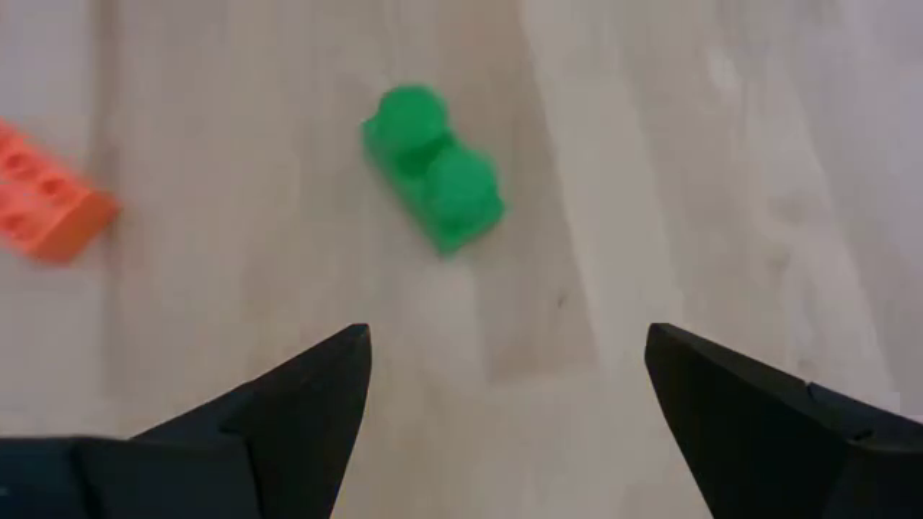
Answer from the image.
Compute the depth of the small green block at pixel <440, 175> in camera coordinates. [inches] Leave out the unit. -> 6.6
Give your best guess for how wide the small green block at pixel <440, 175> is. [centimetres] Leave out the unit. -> 3.2
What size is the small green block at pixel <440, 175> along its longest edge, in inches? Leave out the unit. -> 2.5
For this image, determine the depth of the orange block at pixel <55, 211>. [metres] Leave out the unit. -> 0.166
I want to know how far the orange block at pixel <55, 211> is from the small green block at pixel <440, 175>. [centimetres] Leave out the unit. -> 14.0
